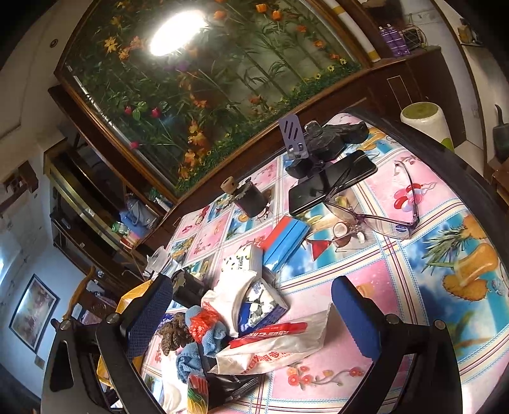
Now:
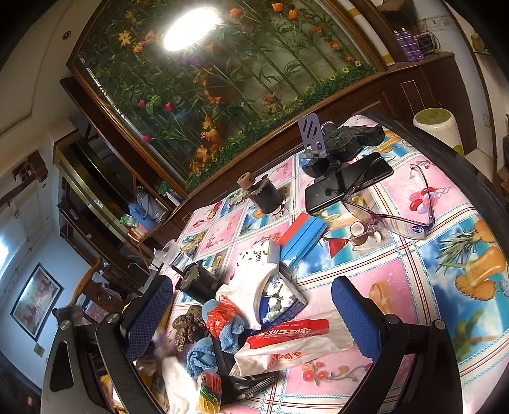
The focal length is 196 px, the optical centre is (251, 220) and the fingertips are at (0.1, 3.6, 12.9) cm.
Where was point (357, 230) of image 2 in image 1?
[340, 231]
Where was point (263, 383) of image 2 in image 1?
[248, 385]
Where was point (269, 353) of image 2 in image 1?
[246, 353]
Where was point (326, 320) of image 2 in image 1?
[305, 323]
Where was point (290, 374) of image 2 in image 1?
[275, 378]
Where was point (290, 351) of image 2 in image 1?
[267, 352]
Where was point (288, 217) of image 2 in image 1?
[272, 220]
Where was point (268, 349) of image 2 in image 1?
[244, 349]
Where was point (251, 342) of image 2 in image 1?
[232, 344]
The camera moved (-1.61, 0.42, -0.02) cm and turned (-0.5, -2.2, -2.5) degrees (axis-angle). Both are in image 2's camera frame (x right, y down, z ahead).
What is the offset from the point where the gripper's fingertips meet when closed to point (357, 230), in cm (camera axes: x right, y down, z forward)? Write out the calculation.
In image 1: (340, 231)
Lens distortion: too large to triangulate
Depth ≈ 22.7 cm
Right of the camera ≈ 13.8 cm
Down from the camera ≈ 1.3 cm
Offset = (right, down, depth) - fingertips = (13.8, 1.3, 22.7) - (0.1, 3.6, 12.9) = (13.7, -2.3, 9.8) cm
If I closed now, would that point be between the fingertips? no
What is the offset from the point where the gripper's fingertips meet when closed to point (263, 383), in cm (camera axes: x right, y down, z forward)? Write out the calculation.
In image 1: (248, 385)
Lens distortion: too large to triangulate
Depth ≈ 13.8 cm
Right of the camera ≈ 1.2 cm
Down from the camera ≈ 15.5 cm
Offset = (right, down, depth) - fingertips = (1.2, 15.5, 13.8) - (0.1, 3.6, 12.9) = (1.1, 11.9, 0.9) cm
If I closed now, would that point be between the fingertips? no
